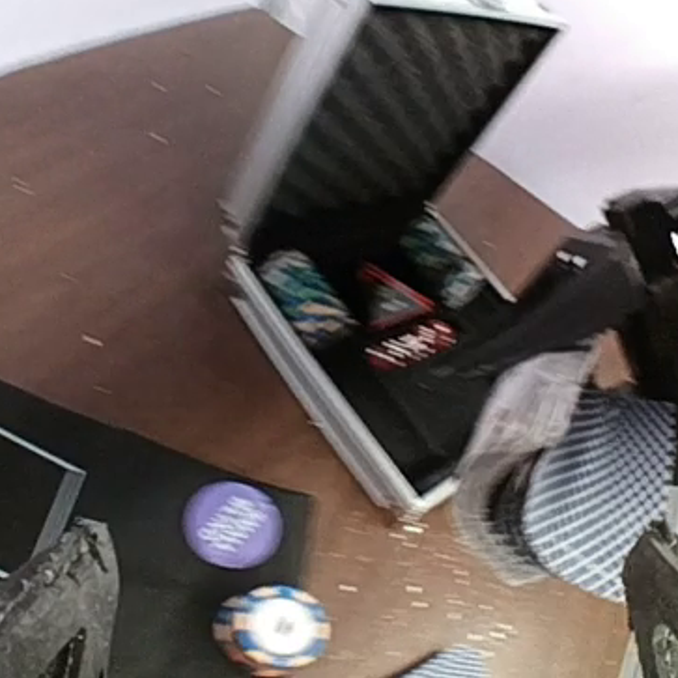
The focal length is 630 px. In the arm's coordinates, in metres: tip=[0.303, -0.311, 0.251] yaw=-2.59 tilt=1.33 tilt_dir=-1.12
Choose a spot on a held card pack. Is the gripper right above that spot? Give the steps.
Held card pack: pixel (593, 471)
Where the gripper would land: below the picture
Gap right in the picture ~ 0.069 m
Gap up in the picture ~ 0.042 m
Picture right, in the arm's axes = (cos(yaw), sin(yaw)) = (cos(-2.59), sin(-2.59)) = (-0.852, -0.524)
Picture up, in the arm's axes = (-sin(yaw), cos(yaw)) = (0.524, -0.852)
Move = gap right * picture right + gap up * picture up = 0.069 * (-0.852, -0.524) + 0.042 * (0.524, -0.852) = (-0.037, -0.072) m
New position = tip + move = (0.303, -0.311) + (-0.037, -0.072) = (0.266, -0.383) m
Distance to move = sqrt((-0.037)**2 + (-0.072)**2) = 0.081 m
Lined up (within 0.02 m)? 0.081 >= 0.02, so no
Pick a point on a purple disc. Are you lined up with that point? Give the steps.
Purple disc: pixel (234, 523)
Where the gripper would land: below the picture
Gap right in the picture ~ 0.003 m
Gap up in the picture ~ 0.105 m
Picture right, in the arm's axes = (cos(yaw), sin(yaw)) = (cos(-2.59), sin(-2.59)) = (-0.852, -0.524)
Picture up, in the arm's axes = (-sin(yaw), cos(yaw)) = (0.524, -0.852)
Move = gap right * picture right + gap up * picture up = 0.003 * (-0.852, -0.524) + 0.105 * (0.524, -0.852) = (0.052, -0.091) m
New position = tip + move = (0.303, -0.311) + (0.052, -0.091) = (0.355, -0.402) m
Distance to move = sqrt(0.052**2 + (-0.091)**2) = 0.105 m
Lined up (within 0.02 m)? 0.105 >= 0.02, so no
